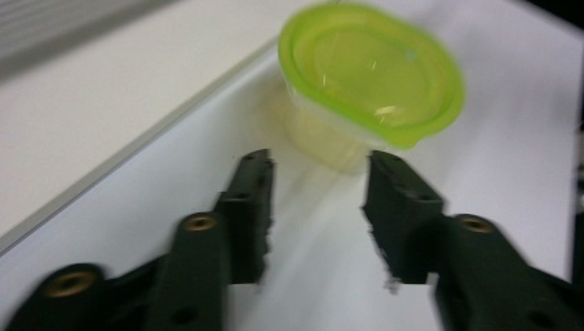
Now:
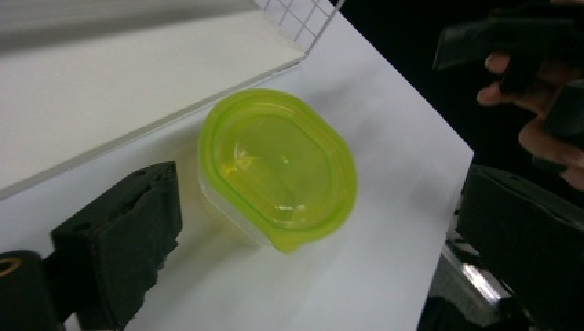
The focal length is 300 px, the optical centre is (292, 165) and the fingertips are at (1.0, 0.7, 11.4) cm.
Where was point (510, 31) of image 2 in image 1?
out of view
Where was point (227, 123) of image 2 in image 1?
[301, 43]
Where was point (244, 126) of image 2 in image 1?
[318, 43]
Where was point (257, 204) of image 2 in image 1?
[357, 109]
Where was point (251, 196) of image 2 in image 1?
[348, 103]
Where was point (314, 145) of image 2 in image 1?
[398, 47]
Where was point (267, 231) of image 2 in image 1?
[380, 130]
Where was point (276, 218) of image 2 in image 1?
[382, 119]
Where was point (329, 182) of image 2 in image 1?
[428, 79]
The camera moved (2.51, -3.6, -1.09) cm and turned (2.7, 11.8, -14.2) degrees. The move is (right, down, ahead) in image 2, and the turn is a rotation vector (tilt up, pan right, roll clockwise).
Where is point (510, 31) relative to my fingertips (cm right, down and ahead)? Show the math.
Same point in image 1: out of view, so can't triangulate
Depth ~ 19.0 cm
Right of the camera ~ 14.0 cm
Down from the camera ~ -8.6 cm
From the fingertips = (right, down, depth) - fingertips = (14.0, -8.6, 19.0) - (1.0, 0.7, 11.4) = (13.0, -9.3, 7.6) cm
Is that point where the fingertips would close? no
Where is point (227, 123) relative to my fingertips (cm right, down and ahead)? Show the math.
Same point in image 1: (301, 43)
Lens distortion: small
Corrected for the turn = (301, 43) rotated by (-2.7, -11.8, 14.2) degrees = (268, 57)
Disparity in y = 57 - 123 = -66 px
Pixels from centre = 57 - 165 = -108 px
Depth = (focal length * move down - pixels from centre * move ahead) / disparity = (300 * (-3.6) - (-108) * (-1.09)) / (-66) = (-1080 - 117.72) / (-66) = -1197.72 / (-66) = 18.1 cm
Right of the camera = (x - centre x) * depth / focal length = (227 - 292) * 18.1 / 300 = -3.9 cm
Down from the camera = (y - centre y) * depth / focal length = (123 - 165) * 18.1 / 300 = -2.5 cm
From the fingertips = (right, down, depth) - fingertips = (-3.9, -2.5, 18.1) - (1.0, 0.7, 11.4) = (-4.9, -3.2, 6.7) cm
Is that point where the fingertips would close? no
